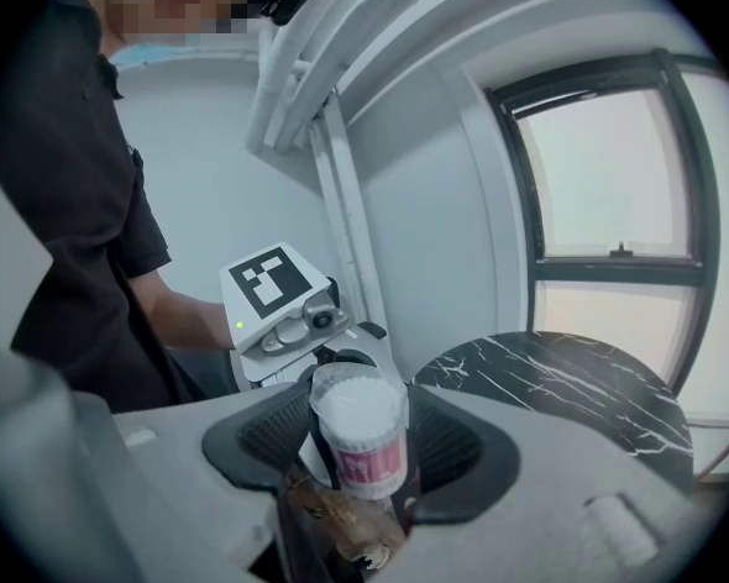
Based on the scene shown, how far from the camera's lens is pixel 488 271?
67.4cm

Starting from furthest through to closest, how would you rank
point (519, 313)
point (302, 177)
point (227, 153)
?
1. point (302, 177)
2. point (227, 153)
3. point (519, 313)

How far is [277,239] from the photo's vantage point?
44.89 inches

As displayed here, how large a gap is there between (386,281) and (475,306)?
0.553 metres

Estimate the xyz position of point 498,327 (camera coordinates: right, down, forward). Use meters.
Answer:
(0.571, 0.154, 0.691)

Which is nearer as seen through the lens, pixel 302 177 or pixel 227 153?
pixel 227 153

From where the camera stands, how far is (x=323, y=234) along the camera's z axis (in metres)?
1.351

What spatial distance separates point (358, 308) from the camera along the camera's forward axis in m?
1.094

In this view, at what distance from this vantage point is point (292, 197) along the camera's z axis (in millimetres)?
1182

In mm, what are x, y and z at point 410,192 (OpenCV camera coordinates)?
(226, -482, 829)

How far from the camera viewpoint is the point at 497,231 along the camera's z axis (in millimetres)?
593

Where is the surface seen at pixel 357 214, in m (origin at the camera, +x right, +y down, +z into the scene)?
(-0.032, -0.381, 0.877)

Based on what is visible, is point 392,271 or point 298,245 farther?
point 298,245

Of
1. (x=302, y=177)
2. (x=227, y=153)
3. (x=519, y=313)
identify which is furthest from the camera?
(x=302, y=177)

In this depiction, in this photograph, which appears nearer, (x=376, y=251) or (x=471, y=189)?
(x=471, y=189)

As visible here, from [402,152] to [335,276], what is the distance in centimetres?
94.1

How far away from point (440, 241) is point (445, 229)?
0.061 metres

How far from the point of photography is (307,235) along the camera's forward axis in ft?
4.167

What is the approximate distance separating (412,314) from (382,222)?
1.844 ft

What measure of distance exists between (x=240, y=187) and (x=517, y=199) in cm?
148.7

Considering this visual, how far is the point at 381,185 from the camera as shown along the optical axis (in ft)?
3.119

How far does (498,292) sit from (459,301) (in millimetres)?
194

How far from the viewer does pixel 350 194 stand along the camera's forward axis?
2.799ft
